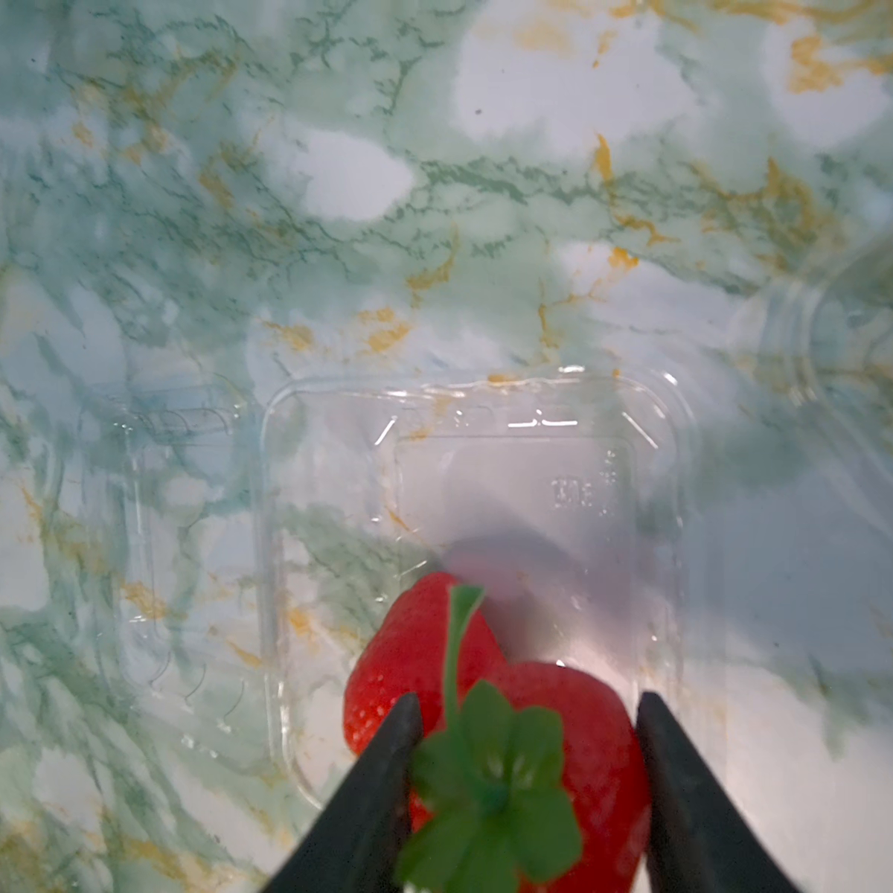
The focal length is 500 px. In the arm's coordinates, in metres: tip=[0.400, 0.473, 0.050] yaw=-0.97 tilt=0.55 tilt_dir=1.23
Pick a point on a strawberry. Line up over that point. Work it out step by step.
Strawberry: pixel (577, 743)
Where the gripper would land: (516, 721)
Gap right in the picture ≈ 0.015 m
Gap up in the picture ≈ 0.007 m (measured parallel to the ground, though from here the point appears below the landing spot)
Picture right, in the arm's axes = (cos(yaw), sin(yaw)) = (cos(-0.97), sin(-0.97)) = (0.565, -0.825)
Picture up, in the arm's axes = (-sin(yaw), cos(yaw)) = (0.825, 0.565)
Move = gap right · picture right + gap up · picture up = 0.015 · (0.565, -0.825) + 0.007 · (0.825, 0.565) = (0.014, -0.008) m
Target = tip + move = (0.400, 0.473) + (0.014, -0.008) = (0.414, 0.465) m
Length of the move = √(0.014² + (-0.008)²) = 0.016 m
Lined up before moving (within 0.02 m)? 0.016 < 0.02, so yes
